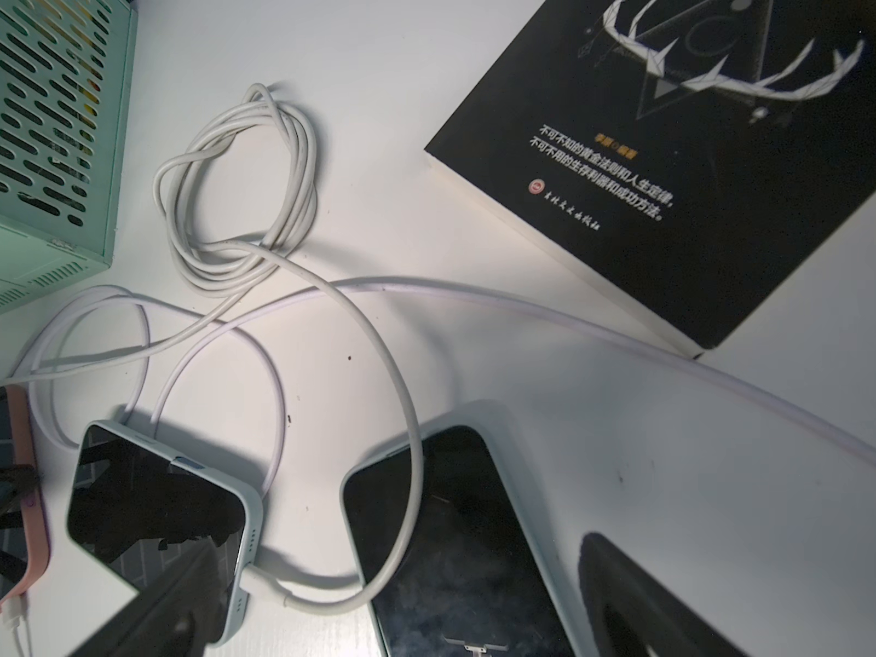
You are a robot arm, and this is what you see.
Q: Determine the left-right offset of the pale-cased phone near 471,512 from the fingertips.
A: 0.032 m right
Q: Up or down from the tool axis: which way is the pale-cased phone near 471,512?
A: down
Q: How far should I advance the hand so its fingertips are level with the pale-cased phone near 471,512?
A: 0.040 m
